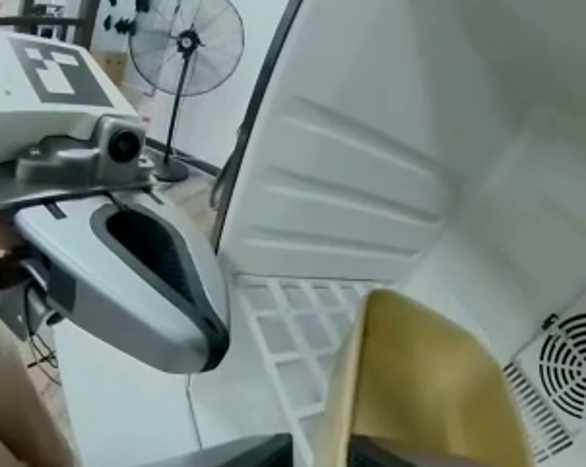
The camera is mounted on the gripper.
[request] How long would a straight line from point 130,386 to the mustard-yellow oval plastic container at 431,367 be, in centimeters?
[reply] Straight line: 35.2 centimeters.
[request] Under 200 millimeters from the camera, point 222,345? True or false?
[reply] true
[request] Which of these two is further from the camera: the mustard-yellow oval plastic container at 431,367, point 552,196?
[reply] My answer is point 552,196.
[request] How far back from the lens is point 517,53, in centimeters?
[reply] It's about 15.5 centimeters away.
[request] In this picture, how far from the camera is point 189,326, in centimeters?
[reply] 10.8 centimeters, roughly.
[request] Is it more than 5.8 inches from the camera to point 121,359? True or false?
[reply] true
